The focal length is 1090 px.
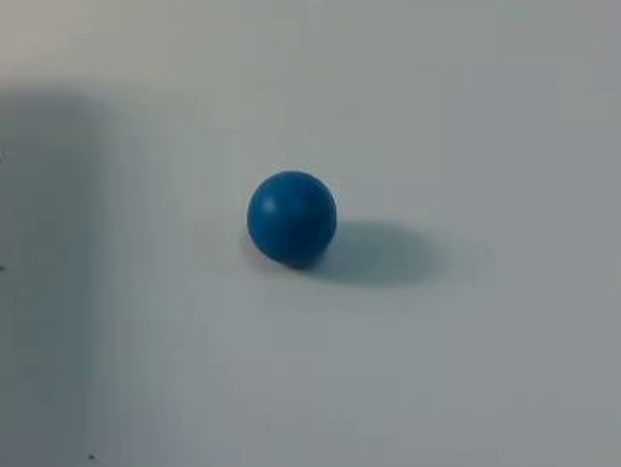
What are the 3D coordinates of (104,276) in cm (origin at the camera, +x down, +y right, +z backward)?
(2.0, -9.9, -51.8)

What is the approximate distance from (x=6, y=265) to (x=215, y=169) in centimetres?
12.2

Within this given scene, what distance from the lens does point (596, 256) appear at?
0.538 meters

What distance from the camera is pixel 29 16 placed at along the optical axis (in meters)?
0.666

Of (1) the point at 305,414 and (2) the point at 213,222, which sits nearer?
(1) the point at 305,414

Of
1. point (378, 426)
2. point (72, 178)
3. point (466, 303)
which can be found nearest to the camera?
point (378, 426)

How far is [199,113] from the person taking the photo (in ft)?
1.990

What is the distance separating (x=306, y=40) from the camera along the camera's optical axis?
657 millimetres

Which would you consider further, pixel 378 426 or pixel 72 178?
pixel 72 178

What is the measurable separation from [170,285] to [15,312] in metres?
0.074

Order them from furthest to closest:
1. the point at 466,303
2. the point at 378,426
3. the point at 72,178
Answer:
the point at 72,178 → the point at 466,303 → the point at 378,426

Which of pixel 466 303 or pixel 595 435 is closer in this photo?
pixel 595 435

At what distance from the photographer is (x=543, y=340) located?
50.0cm

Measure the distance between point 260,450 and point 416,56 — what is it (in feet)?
0.938

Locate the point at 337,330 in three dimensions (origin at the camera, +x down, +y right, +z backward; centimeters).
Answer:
(4.4, 1.2, -50.0)

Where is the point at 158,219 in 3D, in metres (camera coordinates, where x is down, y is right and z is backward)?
(-0.008, -0.077, -0.548)

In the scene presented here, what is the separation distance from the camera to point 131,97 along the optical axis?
615 millimetres

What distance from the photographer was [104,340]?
491 millimetres

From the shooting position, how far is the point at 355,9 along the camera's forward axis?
2.225ft

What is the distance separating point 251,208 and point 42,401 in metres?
0.134

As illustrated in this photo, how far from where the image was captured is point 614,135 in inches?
23.72

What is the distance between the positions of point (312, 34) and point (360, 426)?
11.06 inches

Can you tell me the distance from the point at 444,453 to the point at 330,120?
0.718 ft
